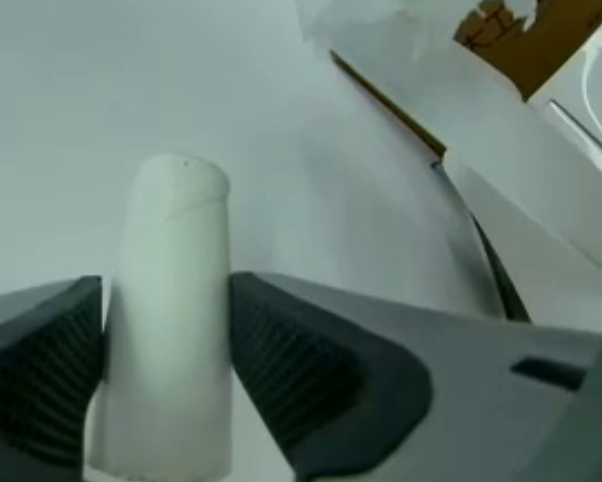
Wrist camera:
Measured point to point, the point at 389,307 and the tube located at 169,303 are 2.3 inches apart.
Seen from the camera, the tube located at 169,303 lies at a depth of 3.9 inches.
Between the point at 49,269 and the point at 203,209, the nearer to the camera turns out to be the point at 203,209.
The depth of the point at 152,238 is 3.9 inches.
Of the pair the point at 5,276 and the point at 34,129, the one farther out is the point at 34,129.
